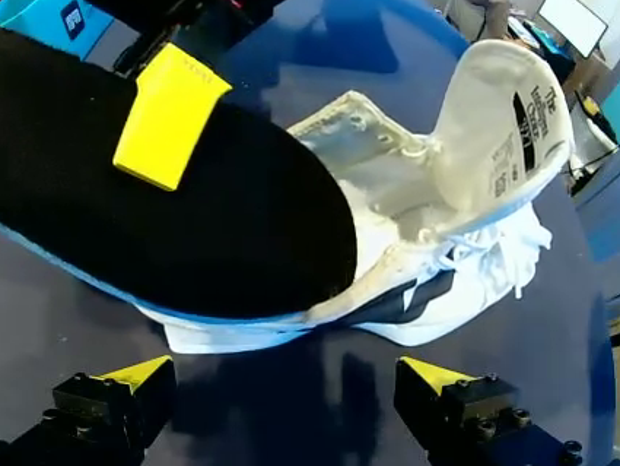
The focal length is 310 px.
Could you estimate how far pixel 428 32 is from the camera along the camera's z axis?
1.401 feet

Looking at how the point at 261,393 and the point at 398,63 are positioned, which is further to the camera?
the point at 398,63

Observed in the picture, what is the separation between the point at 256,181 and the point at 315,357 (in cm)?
12.9

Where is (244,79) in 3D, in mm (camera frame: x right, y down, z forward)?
(-68, -166, 298)

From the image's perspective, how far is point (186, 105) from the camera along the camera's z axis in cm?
7.7

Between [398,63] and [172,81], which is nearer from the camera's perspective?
[172,81]

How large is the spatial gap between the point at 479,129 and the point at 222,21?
0.118 m

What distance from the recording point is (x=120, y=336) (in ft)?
0.565

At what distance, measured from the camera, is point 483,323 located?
21.0 centimetres

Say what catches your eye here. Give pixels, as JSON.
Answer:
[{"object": "shoe", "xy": [451, 180]}]

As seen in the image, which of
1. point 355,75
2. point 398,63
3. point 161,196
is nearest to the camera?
point 161,196

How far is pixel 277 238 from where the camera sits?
0.106 m

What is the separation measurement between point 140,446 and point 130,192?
7.1cm

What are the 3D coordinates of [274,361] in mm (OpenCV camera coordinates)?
(-21, 81, 182)

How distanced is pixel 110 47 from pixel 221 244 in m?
0.453

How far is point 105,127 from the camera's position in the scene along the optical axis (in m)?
0.067

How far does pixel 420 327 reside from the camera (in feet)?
0.564

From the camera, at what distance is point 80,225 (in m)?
0.059
